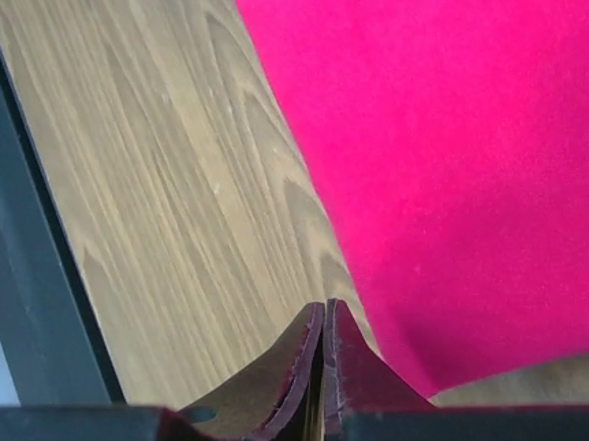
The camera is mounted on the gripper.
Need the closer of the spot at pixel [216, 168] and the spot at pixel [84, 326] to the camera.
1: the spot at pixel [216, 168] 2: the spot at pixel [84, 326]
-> 1
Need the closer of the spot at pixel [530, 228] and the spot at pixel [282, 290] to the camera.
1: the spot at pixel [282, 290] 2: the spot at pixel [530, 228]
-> 2
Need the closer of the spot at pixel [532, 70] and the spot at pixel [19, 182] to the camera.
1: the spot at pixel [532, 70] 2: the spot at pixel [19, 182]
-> 1
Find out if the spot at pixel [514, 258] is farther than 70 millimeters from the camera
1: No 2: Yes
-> 2
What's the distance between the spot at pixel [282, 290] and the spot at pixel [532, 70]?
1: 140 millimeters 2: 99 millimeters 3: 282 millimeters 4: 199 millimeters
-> 1
